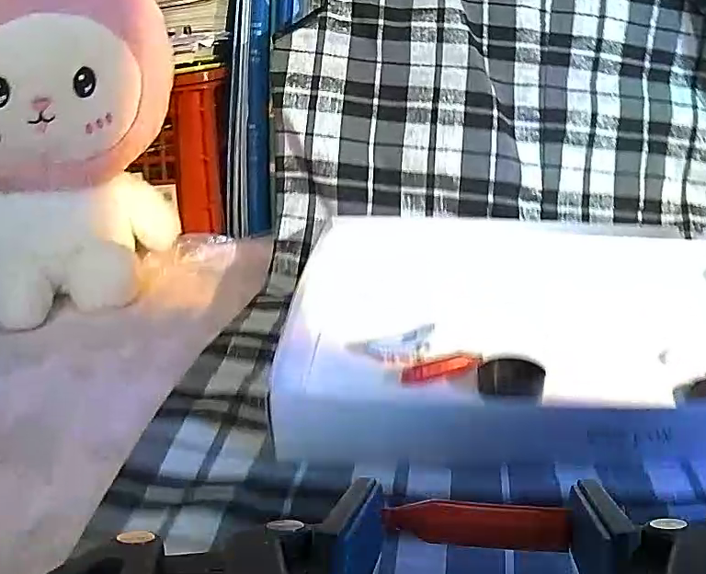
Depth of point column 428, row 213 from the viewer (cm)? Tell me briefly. Along the camera's viewing axis, point column 428, row 213 is 48.5cm out.
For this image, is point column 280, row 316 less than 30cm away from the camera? Nope
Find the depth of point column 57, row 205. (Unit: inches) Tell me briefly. The camera sees point column 57, row 205 at a depth of 17.1in.
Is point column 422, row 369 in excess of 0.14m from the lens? Yep
